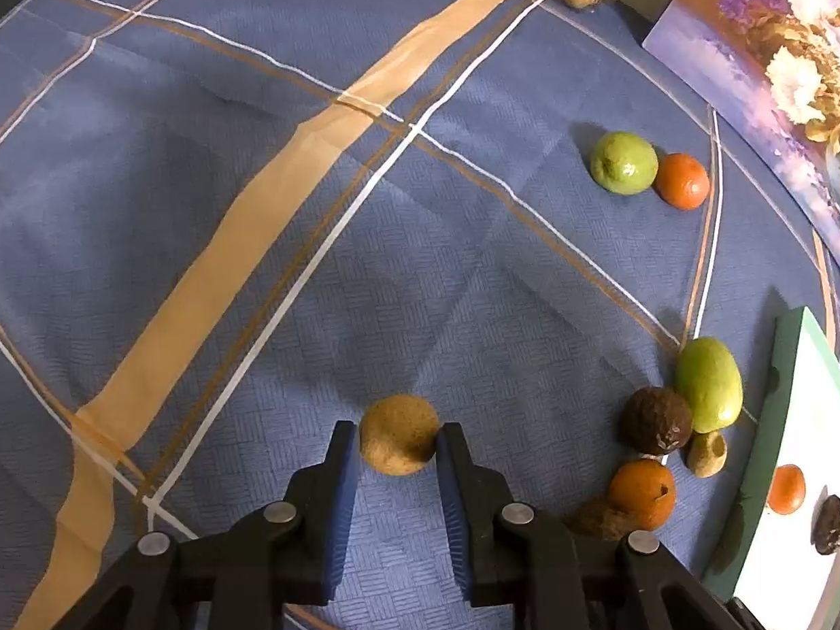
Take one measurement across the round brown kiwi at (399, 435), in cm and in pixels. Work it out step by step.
Real span ≈ 2.6 cm
Opposite edges: (399, 394), (399, 476)
Apparent span = 476 - 394 = 82 px
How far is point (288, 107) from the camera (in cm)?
18.8
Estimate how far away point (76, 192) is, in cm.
15.7
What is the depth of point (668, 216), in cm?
22.0
